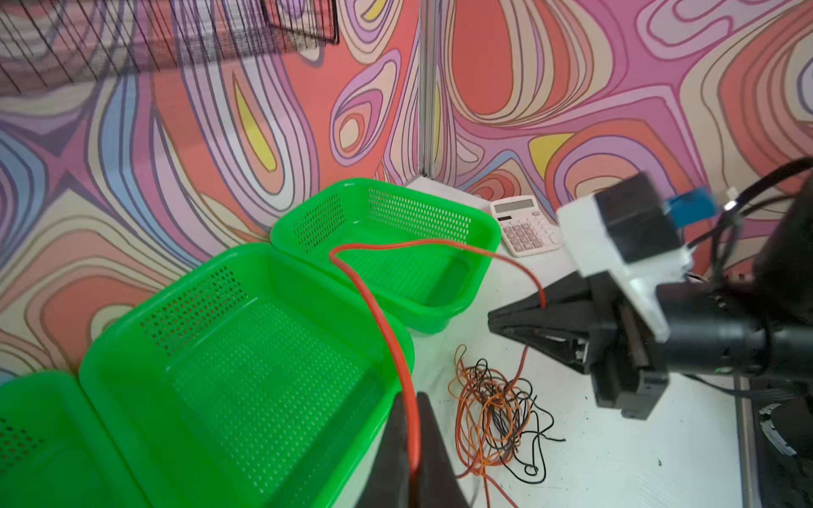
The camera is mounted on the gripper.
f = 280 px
How far apart are the fingertips and the perforated green plastic basket seen at (x=241, y=387), in centimetres? Roughly is fine. Digits only.
42

